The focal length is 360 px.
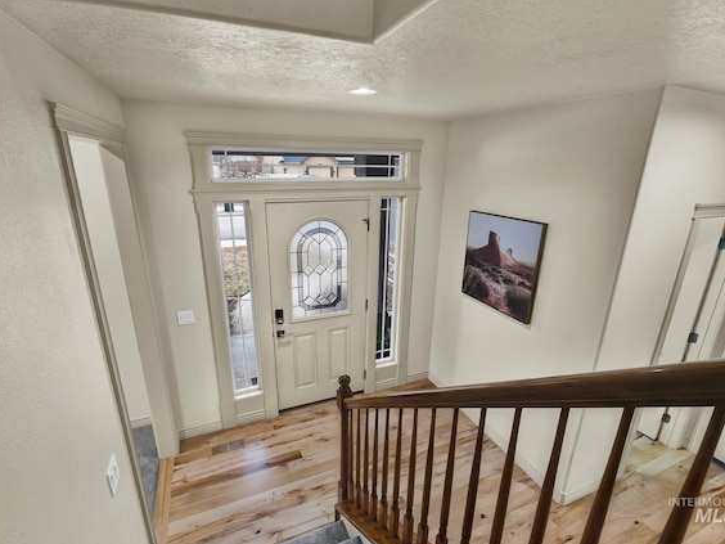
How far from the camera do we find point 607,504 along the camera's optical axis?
65cm

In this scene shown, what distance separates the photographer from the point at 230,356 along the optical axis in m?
2.94

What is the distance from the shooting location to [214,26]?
41.2 inches

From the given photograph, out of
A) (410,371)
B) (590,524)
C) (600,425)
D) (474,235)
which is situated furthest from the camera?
(410,371)

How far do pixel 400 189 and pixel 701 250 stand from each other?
2.12 meters

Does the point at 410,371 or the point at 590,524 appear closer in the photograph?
the point at 590,524

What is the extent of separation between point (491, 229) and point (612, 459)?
2284mm

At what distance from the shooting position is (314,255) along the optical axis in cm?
302

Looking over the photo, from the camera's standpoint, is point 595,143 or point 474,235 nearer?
point 595,143

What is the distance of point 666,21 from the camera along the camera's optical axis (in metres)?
0.97

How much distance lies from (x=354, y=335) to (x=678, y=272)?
7.75 ft

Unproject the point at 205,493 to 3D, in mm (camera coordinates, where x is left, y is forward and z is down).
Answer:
(1106, 2509, 1548)

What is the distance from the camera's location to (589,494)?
252 cm

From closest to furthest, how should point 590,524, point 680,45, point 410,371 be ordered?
point 590,524 < point 680,45 < point 410,371

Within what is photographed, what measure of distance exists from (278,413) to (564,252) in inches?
104

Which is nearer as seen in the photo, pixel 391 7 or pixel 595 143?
pixel 391 7

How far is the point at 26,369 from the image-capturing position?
888 millimetres

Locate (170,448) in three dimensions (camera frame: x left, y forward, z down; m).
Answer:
(1.49, 2.77, 1.36)

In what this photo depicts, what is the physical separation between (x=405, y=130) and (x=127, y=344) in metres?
2.78

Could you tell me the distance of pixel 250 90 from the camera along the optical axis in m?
1.93

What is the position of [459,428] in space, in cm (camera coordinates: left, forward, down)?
(-84, 314, 136)

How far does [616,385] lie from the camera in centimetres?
59

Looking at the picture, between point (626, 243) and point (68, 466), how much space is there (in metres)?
2.53
